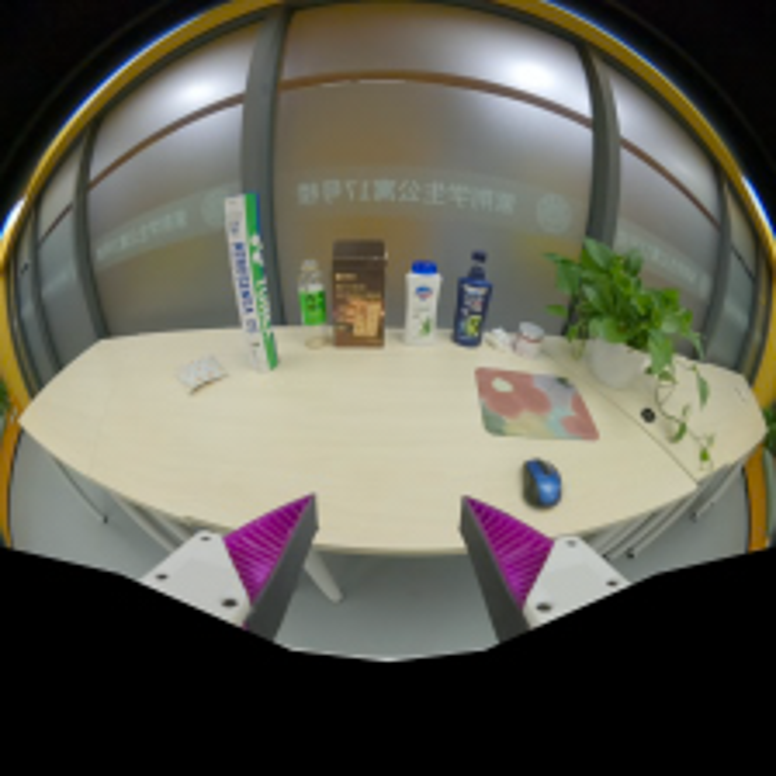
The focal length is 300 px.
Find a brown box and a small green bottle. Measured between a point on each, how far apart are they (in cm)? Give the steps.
Brown box: pixel (358, 292), depth ≈ 63.9 cm
Small green bottle: pixel (310, 303), depth ≈ 65.2 cm
Gap across the image ≈ 11.3 cm
Depth gap = 65.2 - 63.9 = 1.3 cm
Distance = sqrt(gap across the image^2 + depth gap^2) = sqrt(11.3^2 + 1.3^2) = 11.4 cm
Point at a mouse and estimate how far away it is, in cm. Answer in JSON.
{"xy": [542, 483], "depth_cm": 37.9}
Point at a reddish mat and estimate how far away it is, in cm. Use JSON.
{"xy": [535, 403], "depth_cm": 57.3}
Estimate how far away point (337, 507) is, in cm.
39.1
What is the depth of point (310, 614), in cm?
81.8
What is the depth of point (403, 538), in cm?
35.7
